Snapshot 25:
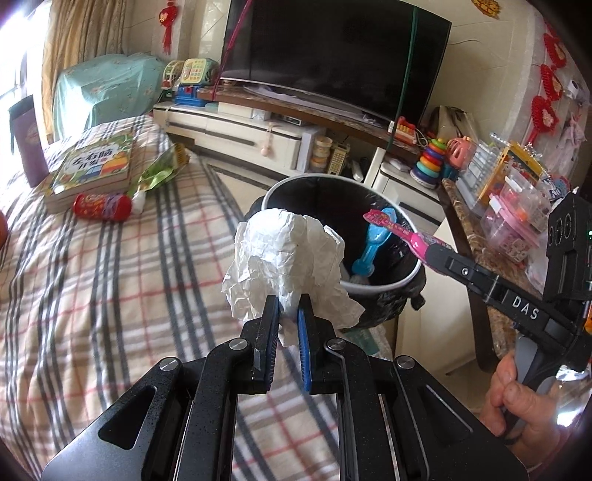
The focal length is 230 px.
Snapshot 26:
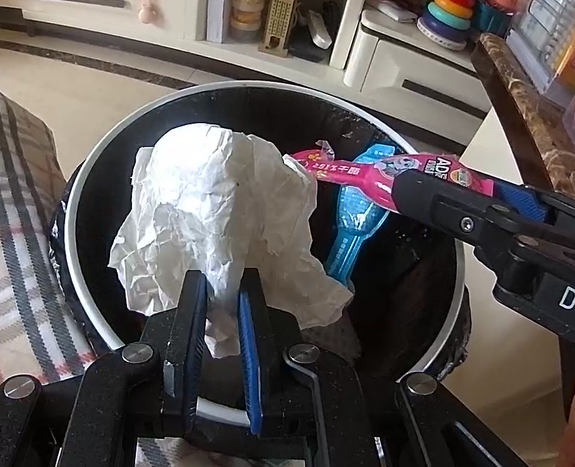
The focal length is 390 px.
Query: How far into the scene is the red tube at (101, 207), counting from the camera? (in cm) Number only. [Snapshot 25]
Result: 20.7
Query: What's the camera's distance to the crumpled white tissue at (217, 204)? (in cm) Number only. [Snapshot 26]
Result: 11.2
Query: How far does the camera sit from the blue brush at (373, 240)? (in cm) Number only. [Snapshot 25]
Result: 30.0
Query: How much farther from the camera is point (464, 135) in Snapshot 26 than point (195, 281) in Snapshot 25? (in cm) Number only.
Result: 81.1
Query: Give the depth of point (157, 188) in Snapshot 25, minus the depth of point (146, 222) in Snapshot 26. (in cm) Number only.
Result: 15.5
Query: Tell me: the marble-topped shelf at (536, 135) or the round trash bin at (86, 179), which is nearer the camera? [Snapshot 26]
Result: round trash bin
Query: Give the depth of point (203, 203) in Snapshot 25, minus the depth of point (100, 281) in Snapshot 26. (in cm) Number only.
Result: 11.2
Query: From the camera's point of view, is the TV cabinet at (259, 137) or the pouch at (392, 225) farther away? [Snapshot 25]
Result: TV cabinet
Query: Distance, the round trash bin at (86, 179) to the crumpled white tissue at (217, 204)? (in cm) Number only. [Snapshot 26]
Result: 9.4
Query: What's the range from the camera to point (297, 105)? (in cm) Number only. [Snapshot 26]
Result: 24.5
